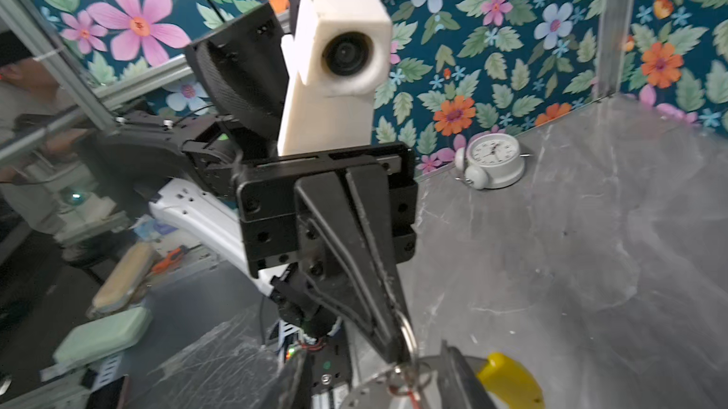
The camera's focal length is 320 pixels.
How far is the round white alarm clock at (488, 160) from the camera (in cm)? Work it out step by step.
Real size ≈ 11.7 cm
Opposite edges: (481, 135), (497, 187)
Size in the image = √((497 - 481)² + (187 - 135)²) = 54 px
Distance = focal length · real size / size in the image = 320 · 11.7 / 54 = 69.3 cm
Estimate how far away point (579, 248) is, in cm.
50.1
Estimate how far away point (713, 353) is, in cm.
36.0
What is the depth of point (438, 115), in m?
0.76
